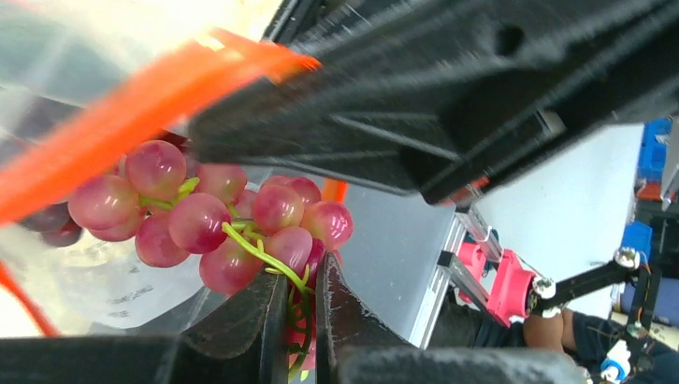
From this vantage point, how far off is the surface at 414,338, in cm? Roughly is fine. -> 73
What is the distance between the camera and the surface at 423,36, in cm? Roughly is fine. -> 10
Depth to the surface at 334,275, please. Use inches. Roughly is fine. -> 4
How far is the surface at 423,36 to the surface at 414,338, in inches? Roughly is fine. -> 28
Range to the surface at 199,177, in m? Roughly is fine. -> 0.14
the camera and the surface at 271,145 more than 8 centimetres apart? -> Yes
